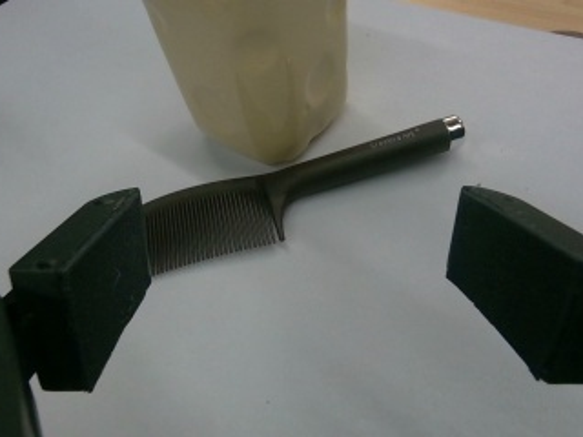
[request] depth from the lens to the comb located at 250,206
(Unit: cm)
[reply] ~22.7 centimetres
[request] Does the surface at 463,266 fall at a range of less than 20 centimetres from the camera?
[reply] yes
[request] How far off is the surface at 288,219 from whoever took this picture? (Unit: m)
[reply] ~0.225 metres
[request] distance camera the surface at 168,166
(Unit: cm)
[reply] ~26.2 centimetres
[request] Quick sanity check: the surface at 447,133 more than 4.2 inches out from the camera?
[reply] yes
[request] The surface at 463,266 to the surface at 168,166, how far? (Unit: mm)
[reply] ~209 millimetres
